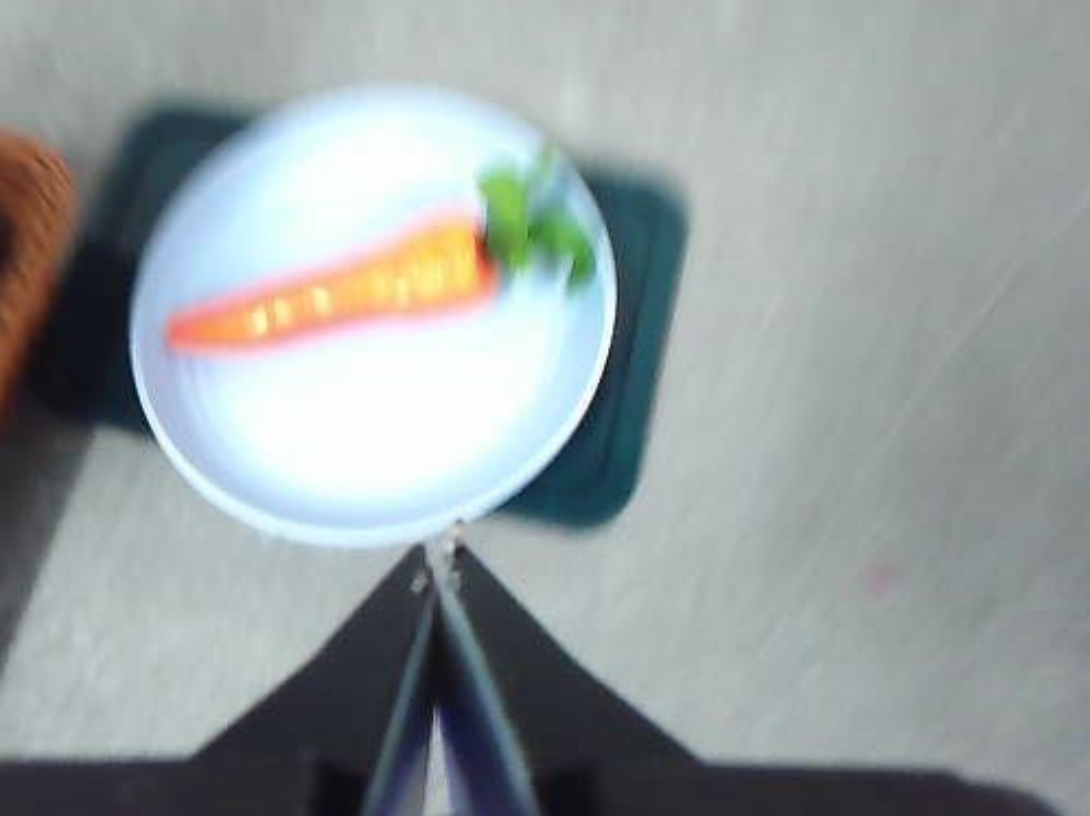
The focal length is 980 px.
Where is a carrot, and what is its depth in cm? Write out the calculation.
Position in the image: (436, 267)
Opposite edges: (167, 331), (483, 252)
Size in pixels = sqrt((483 - 167)^2 + (331 - 252)^2) = 326 px
Actual size ≈ 13.5 cm
Depth = focal length * actual size / size in pixels = 980 * 13.5 / 326 = 40.6 cm
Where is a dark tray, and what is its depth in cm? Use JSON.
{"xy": [82, 377], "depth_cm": 43.2}
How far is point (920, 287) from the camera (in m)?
0.414
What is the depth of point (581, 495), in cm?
39.0
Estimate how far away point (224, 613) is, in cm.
39.2
